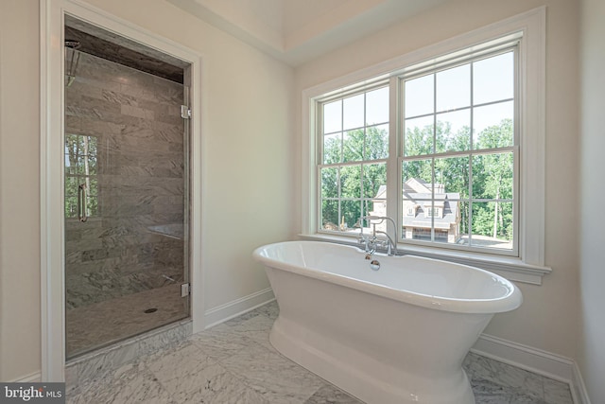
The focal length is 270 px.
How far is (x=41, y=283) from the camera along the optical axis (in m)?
1.50

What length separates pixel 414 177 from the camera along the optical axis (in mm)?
2328

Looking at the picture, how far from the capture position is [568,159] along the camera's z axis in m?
1.60

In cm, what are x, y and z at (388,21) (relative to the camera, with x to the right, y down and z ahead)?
(73, -153, 225)

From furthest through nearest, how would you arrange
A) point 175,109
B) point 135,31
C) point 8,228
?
point 175,109, point 135,31, point 8,228

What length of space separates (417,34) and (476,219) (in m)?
1.56

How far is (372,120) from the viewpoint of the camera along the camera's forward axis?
103 inches

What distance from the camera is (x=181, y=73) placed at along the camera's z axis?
7.57ft

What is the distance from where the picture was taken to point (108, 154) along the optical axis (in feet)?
8.34

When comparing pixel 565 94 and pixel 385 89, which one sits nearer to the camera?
pixel 565 94

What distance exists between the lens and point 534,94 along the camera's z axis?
5.56 feet

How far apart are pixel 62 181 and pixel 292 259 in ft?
5.60

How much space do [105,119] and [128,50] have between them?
0.67 metres

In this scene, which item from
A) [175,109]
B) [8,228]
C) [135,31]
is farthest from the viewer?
[175,109]

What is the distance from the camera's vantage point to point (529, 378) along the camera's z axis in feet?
5.31

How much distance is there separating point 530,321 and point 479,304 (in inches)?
37.3

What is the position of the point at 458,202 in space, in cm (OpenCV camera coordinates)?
(124, 1, 210)

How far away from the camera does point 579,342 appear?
4.96ft

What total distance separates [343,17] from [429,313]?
2.35 meters

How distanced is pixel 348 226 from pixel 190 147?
1.70 m

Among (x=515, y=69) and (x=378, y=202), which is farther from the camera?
(x=378, y=202)

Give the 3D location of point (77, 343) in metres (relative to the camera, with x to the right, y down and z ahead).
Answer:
(-1.45, 0.91, 1.71)

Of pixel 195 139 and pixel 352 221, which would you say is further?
pixel 352 221
